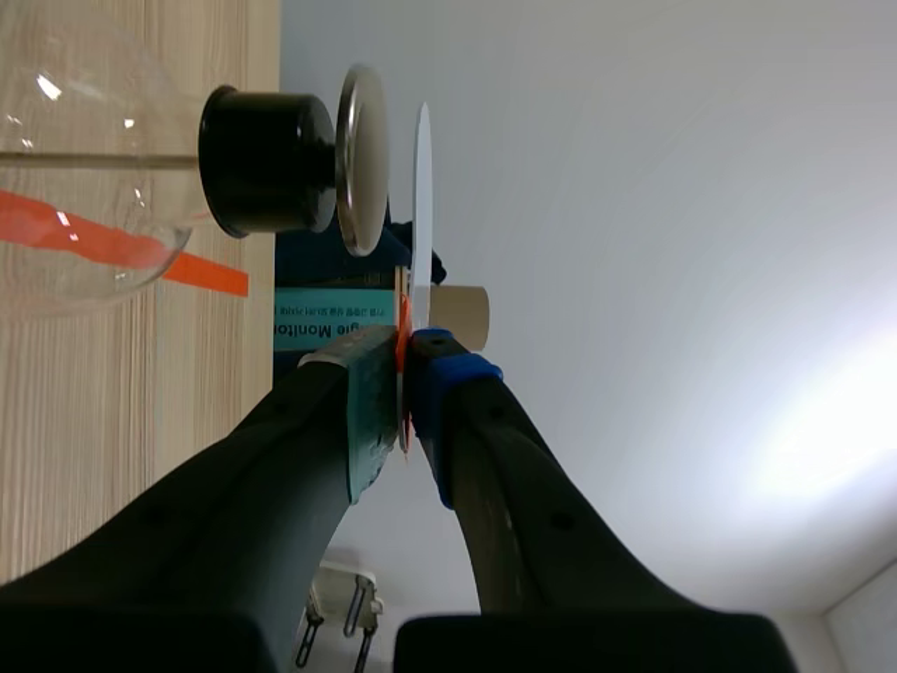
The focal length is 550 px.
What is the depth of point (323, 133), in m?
0.141
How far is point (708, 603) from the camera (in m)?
2.214
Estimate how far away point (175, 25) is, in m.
0.330
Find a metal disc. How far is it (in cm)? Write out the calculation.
Position in the image: (362, 146)
Endpoints: (361, 66), (361, 255)
Span in the image = 255 − 66 = 189 px
Actual span ≈ 4.6 cm
Distance = focal length × actual span / span in the image = 550 × 4.6 / 189 = 13.4 cm
